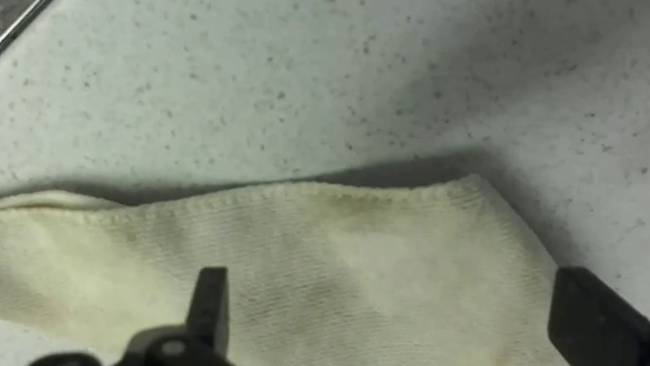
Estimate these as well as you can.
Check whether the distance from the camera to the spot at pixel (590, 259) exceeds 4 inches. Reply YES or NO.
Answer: YES
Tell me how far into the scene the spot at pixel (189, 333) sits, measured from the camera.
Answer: 4.7 inches
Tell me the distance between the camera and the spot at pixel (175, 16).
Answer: 7.2 inches
